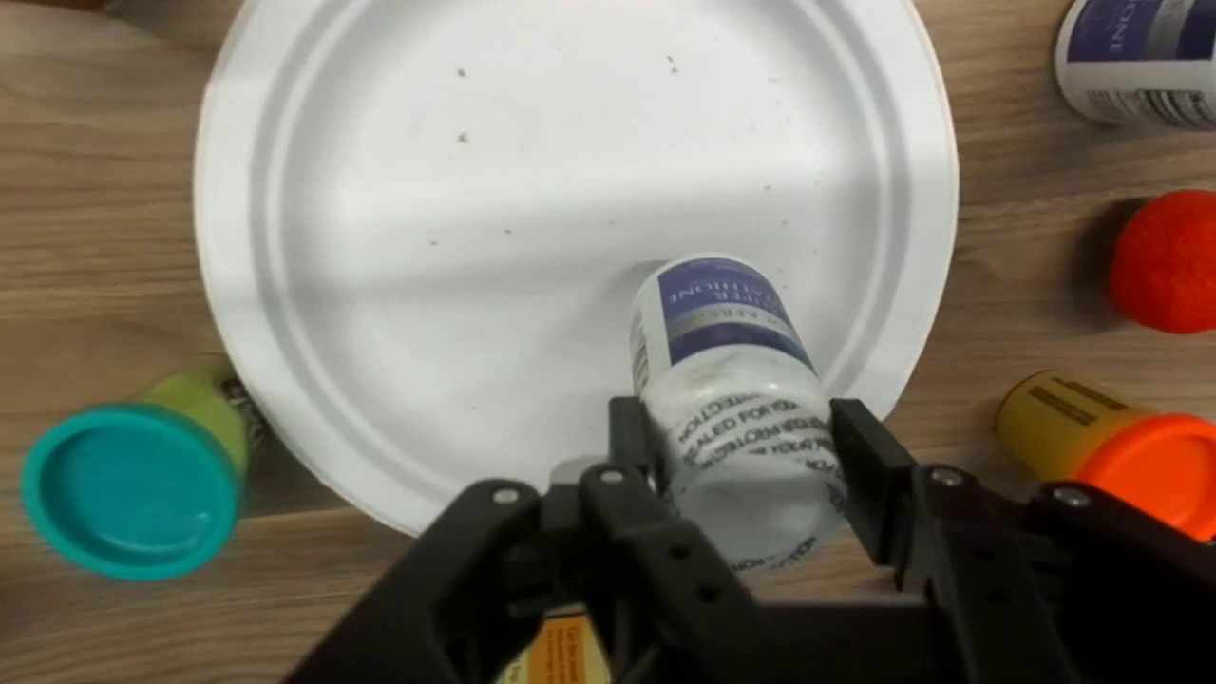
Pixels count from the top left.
### Width of the bottle please.
[A] 7.5 centimeters
[B] 10.6 centimeters
[C] 5.3 centimeters
[D] 3.8 centimeters
D

### Which would the camera see as farther away: the bottle or the plate?
[A] the plate
[B] the bottle
A

### Between the plate seen at (551,171) and the shiny plastic teal tub seen at (134,489), how far is it?
[A] 2.5 centimeters
[B] 14.3 centimeters
[C] 8.0 centimeters
[D] 4.5 centimeters
B

### Could you estimate how far the shiny plastic teal tub is from the camera?
[A] 18.3 centimeters
[B] 33.2 centimeters
[C] 109.2 centimeters
[D] 60.2 centimeters
A

